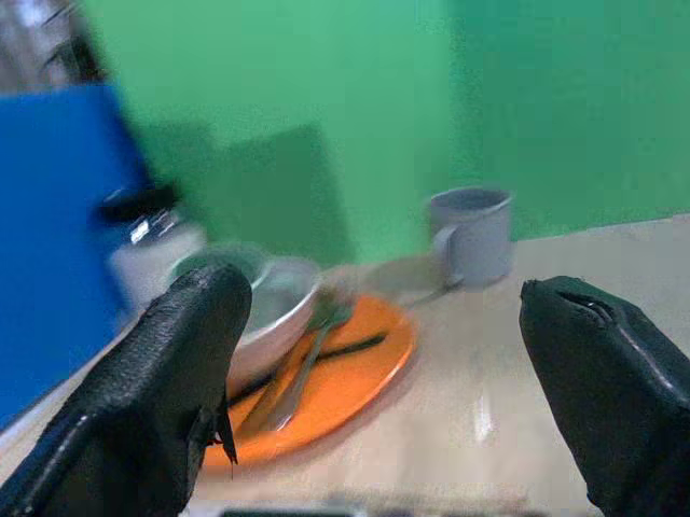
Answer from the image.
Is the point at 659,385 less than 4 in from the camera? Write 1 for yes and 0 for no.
1
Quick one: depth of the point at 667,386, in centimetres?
Roughly 6.1 cm from the viewpoint.
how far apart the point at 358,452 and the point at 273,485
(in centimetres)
Approximately 5.8 cm.
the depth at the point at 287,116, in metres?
It's roughly 0.492 m from the lens.
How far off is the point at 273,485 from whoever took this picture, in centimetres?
28.1 cm, roughly.
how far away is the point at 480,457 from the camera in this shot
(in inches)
I'd say 10.2 in.
